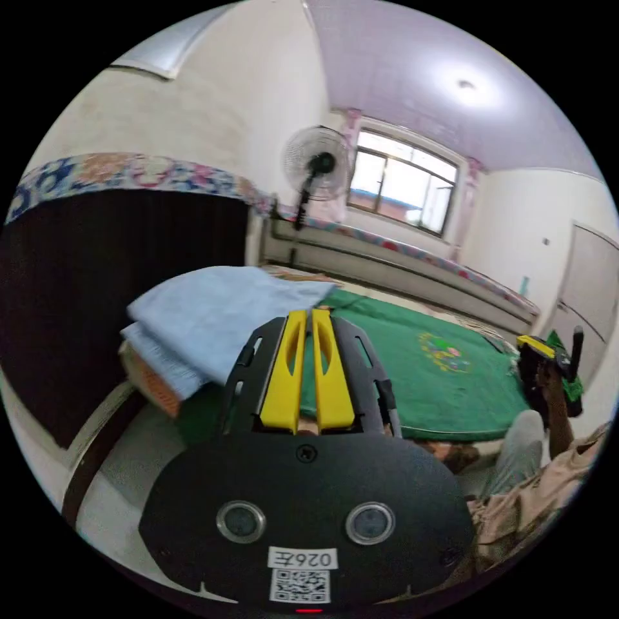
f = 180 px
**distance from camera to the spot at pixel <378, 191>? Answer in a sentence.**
The depth is 295.6 centimetres.

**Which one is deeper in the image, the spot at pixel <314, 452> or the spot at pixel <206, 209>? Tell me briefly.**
Looks like the spot at pixel <206, 209>.

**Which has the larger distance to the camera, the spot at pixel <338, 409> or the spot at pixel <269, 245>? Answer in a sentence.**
It's the spot at pixel <269, 245>.

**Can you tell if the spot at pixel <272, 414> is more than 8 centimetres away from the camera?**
no

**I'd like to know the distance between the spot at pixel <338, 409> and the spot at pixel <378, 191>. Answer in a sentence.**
The distance is about 403.0 centimetres.

